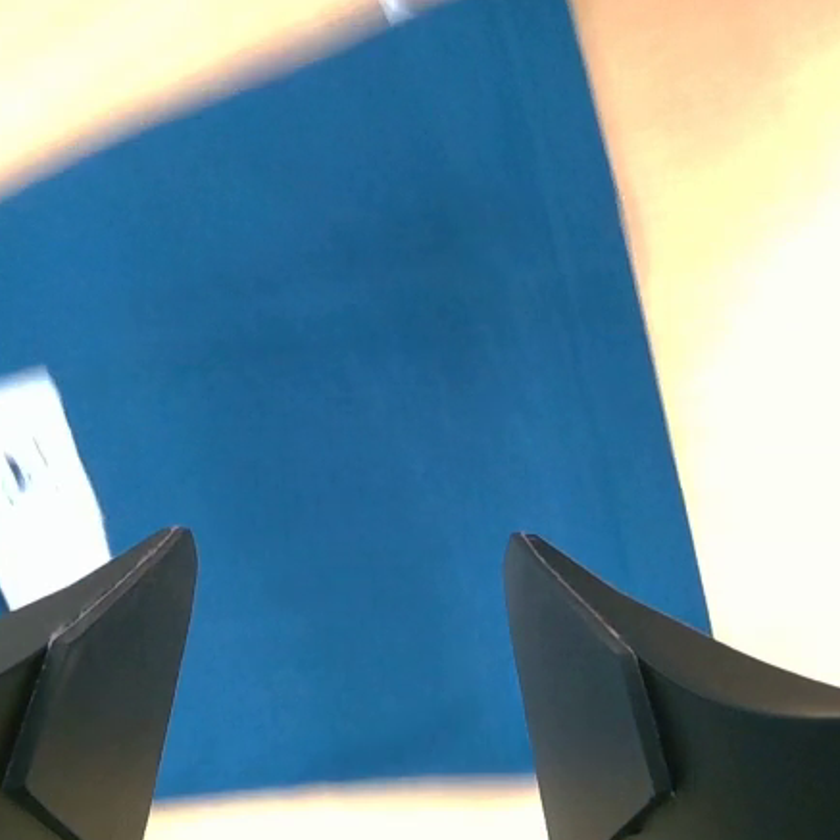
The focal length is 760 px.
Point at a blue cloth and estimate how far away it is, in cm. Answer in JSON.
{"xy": [327, 312], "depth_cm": 31.5}
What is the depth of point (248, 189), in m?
0.31
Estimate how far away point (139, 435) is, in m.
0.36
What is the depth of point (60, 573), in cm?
38.7
